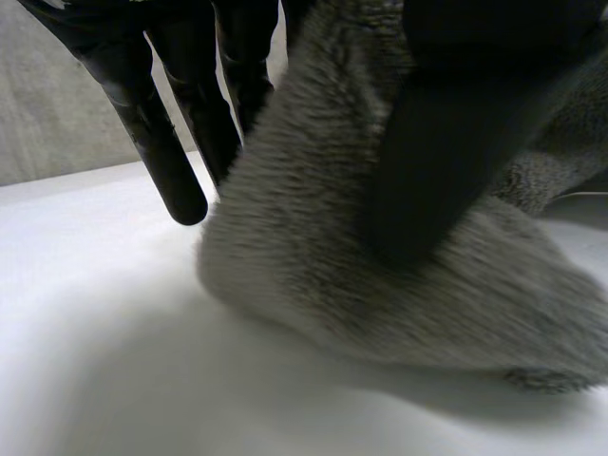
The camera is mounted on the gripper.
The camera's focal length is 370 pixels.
Q: What's the depth to the point at (45, 125)? In centimeters, please. Round it. Write numbers in words.
A: fifty-three centimetres
Q: Farther one, the point at (93, 310) or the point at (66, 171)?
A: the point at (66, 171)
Q: How far is the point at (180, 361) from me, looking through this camera? In centimeters, please. Round it. Write numbers in words.
A: sixteen centimetres
Q: Please tell me the depth of the point at (7, 207) as seen from the camera. In centimeters, please. Round it. Write numbers in words.
A: thirty-seven centimetres
